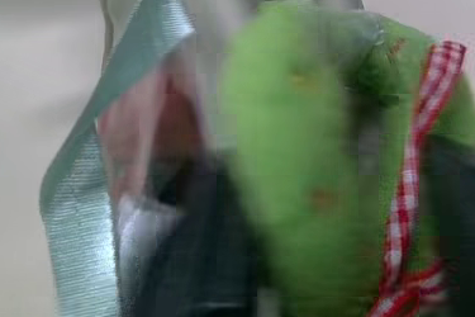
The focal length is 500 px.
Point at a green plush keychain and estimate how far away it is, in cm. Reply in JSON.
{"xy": [316, 76], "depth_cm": 8.0}
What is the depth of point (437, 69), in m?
0.10
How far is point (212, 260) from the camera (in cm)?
6.5
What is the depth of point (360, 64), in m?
0.09
